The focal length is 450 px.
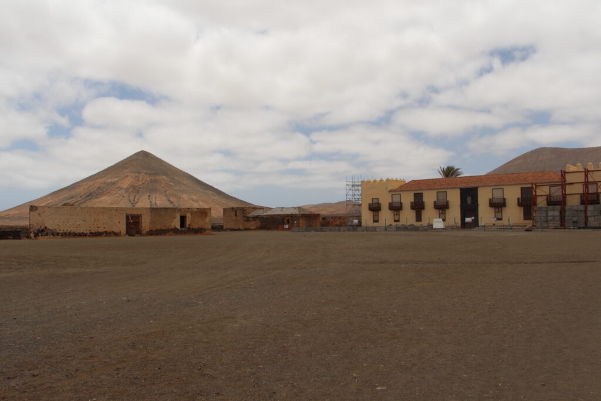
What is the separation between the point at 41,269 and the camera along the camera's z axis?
1266 cm

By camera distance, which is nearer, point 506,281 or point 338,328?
point 338,328

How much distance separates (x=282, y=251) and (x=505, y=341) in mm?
13148

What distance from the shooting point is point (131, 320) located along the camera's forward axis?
623cm

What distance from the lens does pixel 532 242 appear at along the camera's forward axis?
2045cm

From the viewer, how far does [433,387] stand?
3.83 metres

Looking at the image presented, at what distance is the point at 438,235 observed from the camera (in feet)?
96.0

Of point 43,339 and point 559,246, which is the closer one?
point 43,339

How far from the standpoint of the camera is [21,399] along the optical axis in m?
3.57

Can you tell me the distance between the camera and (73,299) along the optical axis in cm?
800

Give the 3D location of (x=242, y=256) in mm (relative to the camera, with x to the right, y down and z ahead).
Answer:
(-2047, 1995, 16031)

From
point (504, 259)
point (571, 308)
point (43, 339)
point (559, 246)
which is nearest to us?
point (43, 339)

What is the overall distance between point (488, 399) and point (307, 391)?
1432 millimetres

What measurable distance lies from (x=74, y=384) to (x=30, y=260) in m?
13.0

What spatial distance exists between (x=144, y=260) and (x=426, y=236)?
18240 mm

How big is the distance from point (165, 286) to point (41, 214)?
2814 cm

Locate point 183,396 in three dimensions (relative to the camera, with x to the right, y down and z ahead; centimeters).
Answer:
(-94, 158, 364)

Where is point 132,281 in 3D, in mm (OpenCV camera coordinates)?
(-3822, 1841, 10289)

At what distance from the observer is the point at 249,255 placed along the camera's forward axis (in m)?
16.4

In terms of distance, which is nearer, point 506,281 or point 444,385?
point 444,385

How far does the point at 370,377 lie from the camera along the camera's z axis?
4.05 meters

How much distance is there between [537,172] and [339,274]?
43.8m

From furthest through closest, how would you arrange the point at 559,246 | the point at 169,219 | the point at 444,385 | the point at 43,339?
the point at 169,219
the point at 559,246
the point at 43,339
the point at 444,385
